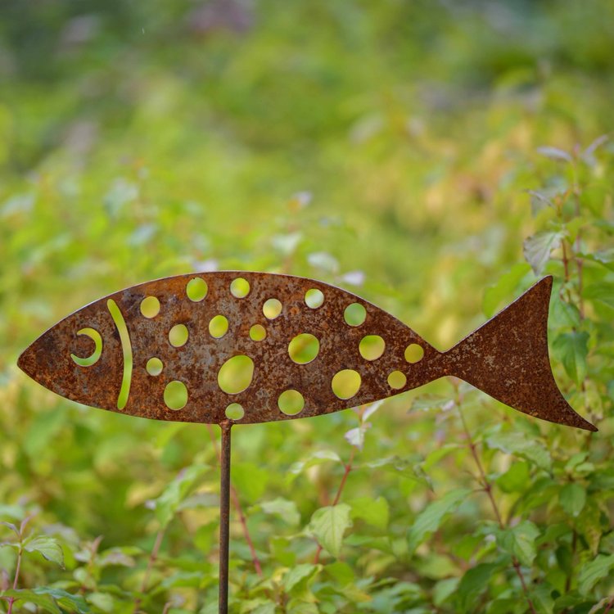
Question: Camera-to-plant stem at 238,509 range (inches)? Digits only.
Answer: 30.1

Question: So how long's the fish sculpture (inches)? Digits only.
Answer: 12.8

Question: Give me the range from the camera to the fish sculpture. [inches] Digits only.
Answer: 25.9

